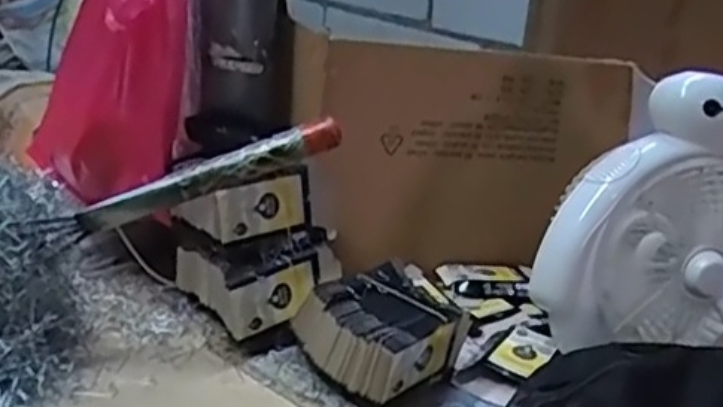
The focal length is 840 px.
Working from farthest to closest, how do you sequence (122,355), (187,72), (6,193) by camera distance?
(187,72) > (122,355) > (6,193)

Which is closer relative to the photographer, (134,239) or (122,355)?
(122,355)

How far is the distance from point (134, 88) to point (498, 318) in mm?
407

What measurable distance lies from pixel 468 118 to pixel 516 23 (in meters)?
1.283

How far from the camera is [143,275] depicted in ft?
2.749

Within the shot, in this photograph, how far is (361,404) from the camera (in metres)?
0.659

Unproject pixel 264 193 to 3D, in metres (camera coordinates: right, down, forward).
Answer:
(-0.084, -0.009, 0.730)

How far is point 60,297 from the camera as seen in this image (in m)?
0.664

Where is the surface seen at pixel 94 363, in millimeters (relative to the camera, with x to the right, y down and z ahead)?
(-216, 129, 690)

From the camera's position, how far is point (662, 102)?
695 mm

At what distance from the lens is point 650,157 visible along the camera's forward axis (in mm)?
658

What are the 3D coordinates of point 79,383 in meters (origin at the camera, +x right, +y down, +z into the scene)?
(-0.216, 0.139, 0.655)

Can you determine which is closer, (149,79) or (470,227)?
(149,79)

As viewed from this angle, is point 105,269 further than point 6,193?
Yes

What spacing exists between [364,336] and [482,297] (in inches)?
9.80

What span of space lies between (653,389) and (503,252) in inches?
14.80

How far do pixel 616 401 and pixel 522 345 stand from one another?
0.196m

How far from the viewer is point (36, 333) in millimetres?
634

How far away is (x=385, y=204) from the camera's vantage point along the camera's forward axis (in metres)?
0.893

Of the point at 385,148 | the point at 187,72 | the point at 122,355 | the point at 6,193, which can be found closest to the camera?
the point at 6,193

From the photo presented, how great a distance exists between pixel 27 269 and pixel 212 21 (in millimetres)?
296

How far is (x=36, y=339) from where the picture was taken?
2.078 feet

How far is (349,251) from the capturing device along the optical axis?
926mm
